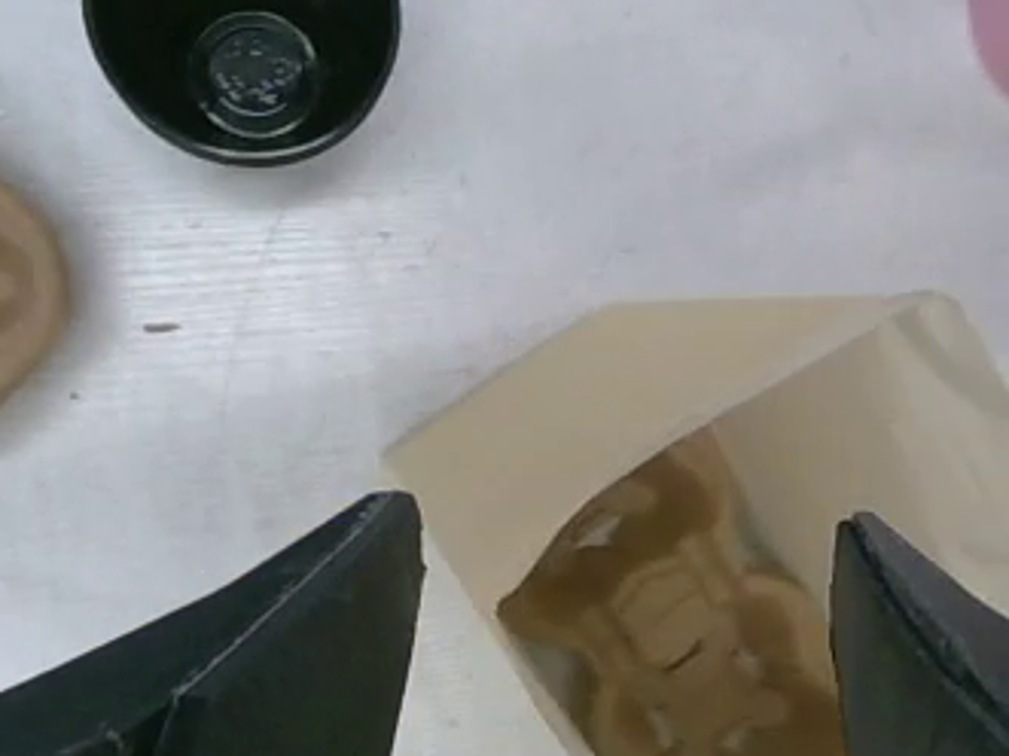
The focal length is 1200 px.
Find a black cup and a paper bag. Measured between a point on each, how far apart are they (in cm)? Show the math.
Black cup: at (245, 19), depth ≈ 43.9 cm
Paper bag: at (733, 467), depth ≈ 47.4 cm
Gap in the image plane ≈ 24.6 cm
Depth gap = 47.4 − 43.9 = 3.5 cm
Straight-line distance = √(gap in the image plane² + depth gap²) = √(24.6² + 3.5²) = 24.8 cm
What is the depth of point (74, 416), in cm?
44.4
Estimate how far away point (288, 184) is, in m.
0.46
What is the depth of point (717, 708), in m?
0.51
